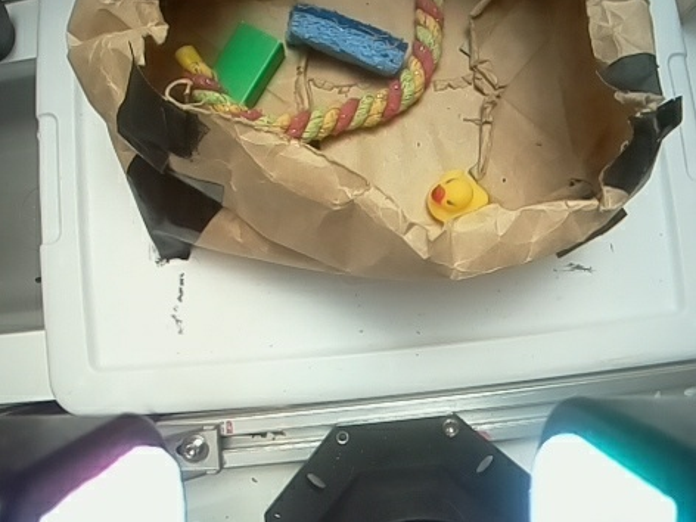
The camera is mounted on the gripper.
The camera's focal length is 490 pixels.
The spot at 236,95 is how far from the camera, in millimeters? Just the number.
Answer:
284
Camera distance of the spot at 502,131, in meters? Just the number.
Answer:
0.295
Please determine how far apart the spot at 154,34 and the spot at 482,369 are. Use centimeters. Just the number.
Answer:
23.9
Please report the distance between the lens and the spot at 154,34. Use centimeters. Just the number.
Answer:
20.4
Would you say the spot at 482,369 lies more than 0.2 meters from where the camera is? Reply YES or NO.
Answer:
YES
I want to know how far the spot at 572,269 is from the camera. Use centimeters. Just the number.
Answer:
28.5
